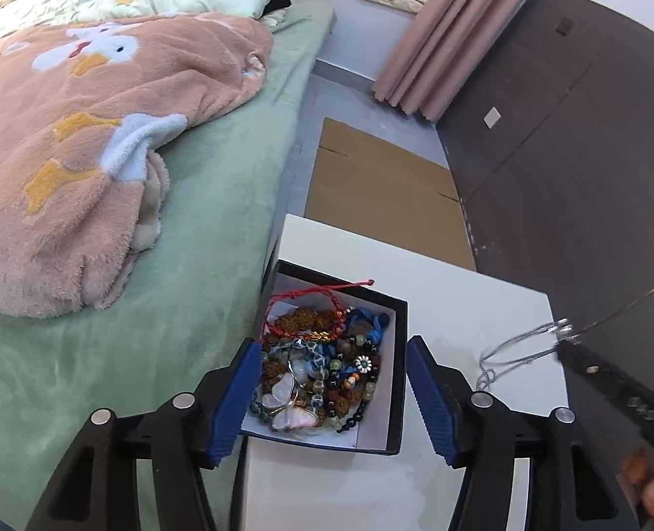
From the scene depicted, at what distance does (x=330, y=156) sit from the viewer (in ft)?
3.67

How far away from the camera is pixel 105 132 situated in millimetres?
188

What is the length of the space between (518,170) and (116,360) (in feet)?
4.13

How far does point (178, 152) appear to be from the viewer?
0.30 metres

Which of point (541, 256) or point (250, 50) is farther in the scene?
point (541, 256)

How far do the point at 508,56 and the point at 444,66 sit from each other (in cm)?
35.4

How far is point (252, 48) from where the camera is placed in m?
0.39

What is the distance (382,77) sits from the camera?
134.8cm

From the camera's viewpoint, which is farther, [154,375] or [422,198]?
[422,198]

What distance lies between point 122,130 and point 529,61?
150.5 cm

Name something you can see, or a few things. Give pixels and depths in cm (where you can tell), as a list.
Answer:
- bed [214,256]: 25.7 cm
- silver chain [513,352]
- black box [395,374]: 20.5 cm
- white tabletop [474,305]: 34.2 cm
- pink blanket [62,173]

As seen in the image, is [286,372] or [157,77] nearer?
[286,372]

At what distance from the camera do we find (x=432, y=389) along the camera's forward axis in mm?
84

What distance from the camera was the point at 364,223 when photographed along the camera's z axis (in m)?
0.99

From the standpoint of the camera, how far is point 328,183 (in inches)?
40.57

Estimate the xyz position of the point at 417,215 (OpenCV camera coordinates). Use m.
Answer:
(0.348, -0.194, 1.116)

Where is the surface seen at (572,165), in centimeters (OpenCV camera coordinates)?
(79.6, -32.8, 69.8)

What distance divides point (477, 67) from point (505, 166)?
765 mm
